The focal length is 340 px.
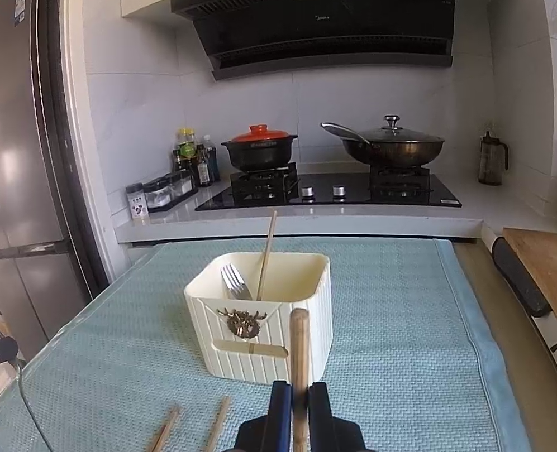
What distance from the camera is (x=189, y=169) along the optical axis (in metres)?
1.276

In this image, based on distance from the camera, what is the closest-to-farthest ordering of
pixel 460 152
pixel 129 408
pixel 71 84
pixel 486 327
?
pixel 129 408, pixel 486 327, pixel 71 84, pixel 460 152

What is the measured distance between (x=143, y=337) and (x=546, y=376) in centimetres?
61.6

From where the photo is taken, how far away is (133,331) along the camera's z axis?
54.1cm

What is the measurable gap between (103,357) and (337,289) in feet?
1.379

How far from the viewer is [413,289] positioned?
567 millimetres

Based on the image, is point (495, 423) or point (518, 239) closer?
point (495, 423)

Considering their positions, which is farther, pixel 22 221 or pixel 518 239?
pixel 22 221

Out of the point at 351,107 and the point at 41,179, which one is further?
the point at 351,107

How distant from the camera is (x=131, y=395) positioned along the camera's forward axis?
0.390m

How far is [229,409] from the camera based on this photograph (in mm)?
355

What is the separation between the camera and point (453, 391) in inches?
13.20

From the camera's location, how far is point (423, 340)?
434mm

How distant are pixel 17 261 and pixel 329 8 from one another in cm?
148.3

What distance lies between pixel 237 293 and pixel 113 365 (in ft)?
0.759

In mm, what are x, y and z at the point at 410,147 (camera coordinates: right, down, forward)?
(353, -228, 882)

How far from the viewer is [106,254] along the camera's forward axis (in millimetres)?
948

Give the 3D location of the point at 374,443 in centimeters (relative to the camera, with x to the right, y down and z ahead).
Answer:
(9.7, 21.7, 28.7)

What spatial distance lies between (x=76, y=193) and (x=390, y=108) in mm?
1106

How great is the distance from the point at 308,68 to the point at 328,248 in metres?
0.824

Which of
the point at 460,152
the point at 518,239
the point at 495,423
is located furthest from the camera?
the point at 460,152

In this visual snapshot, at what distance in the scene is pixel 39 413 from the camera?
0.355m

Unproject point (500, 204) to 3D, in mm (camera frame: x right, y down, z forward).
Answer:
(614, -91, 822)
